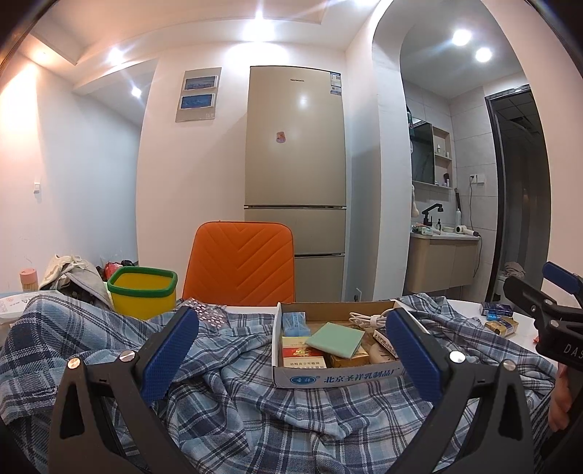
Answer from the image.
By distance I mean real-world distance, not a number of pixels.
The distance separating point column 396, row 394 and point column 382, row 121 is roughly 139 cm.
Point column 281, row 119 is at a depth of 101 cm.
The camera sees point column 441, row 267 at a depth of 134 cm.
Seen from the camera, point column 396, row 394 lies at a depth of 21 cm.
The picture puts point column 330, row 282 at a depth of 117 cm.
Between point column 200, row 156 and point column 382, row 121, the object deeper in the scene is point column 200, row 156.
